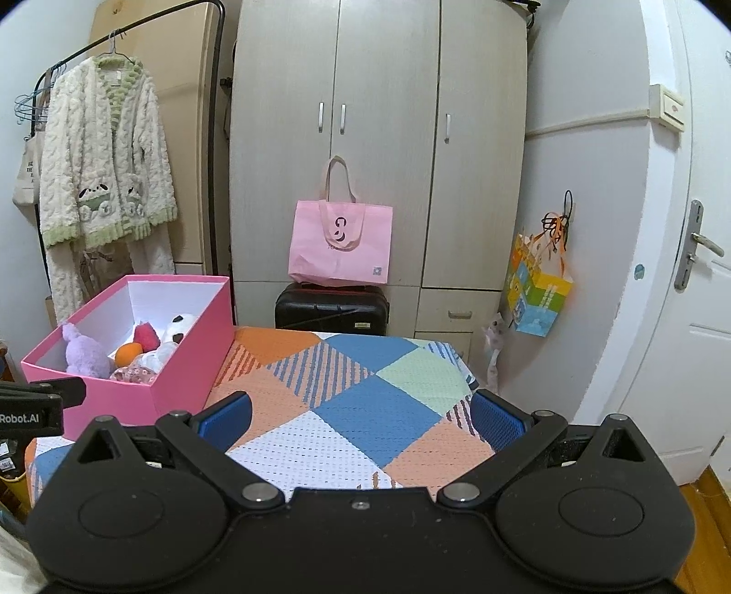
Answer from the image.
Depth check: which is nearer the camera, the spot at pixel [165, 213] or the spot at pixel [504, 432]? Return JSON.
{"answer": "spot at pixel [504, 432]"}
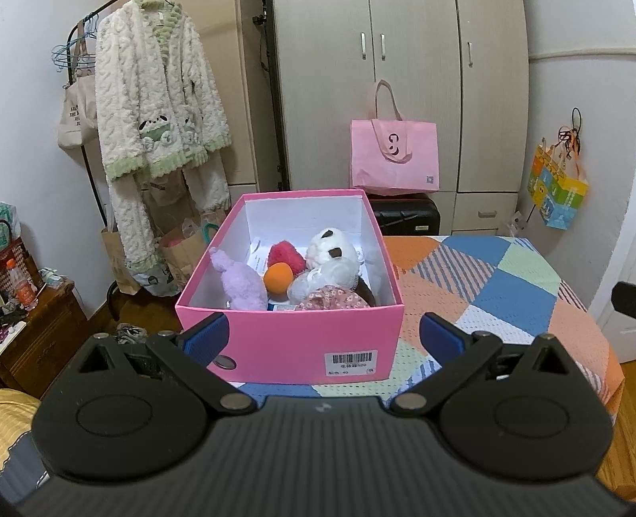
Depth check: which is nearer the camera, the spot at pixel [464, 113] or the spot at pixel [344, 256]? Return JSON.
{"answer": "spot at pixel [344, 256]"}
